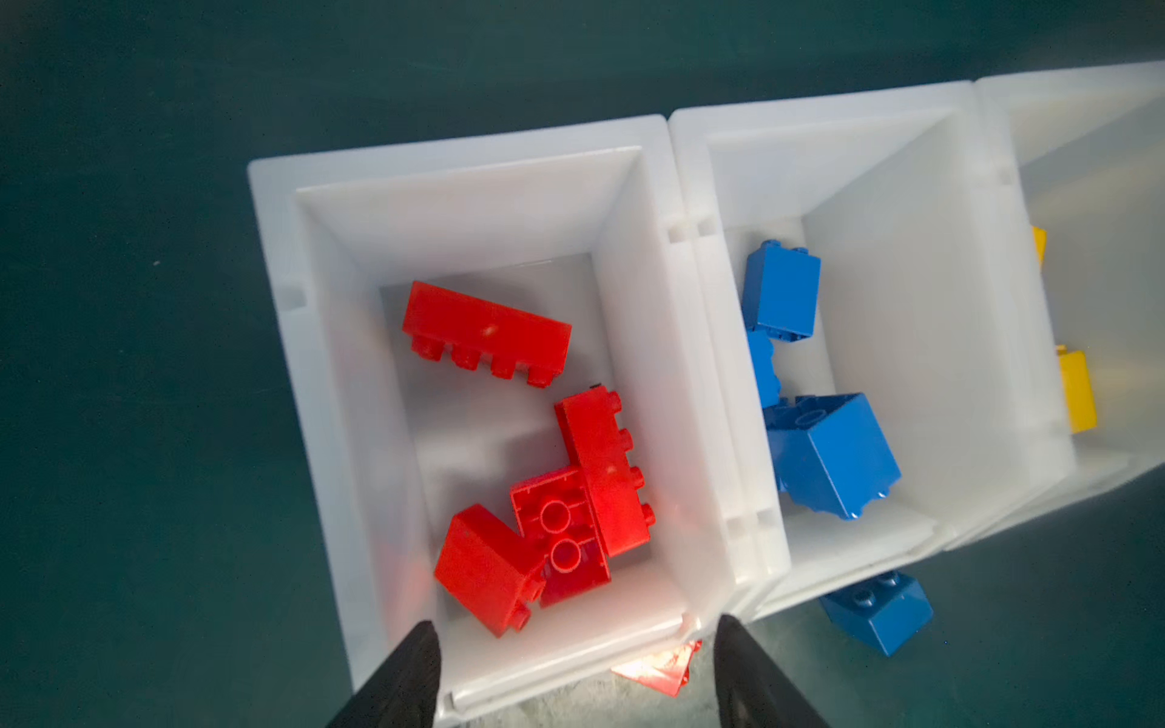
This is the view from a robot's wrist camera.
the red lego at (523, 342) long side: 0.07m
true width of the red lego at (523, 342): 0.03m
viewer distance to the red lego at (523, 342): 0.17m
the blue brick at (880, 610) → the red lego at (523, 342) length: 0.20m
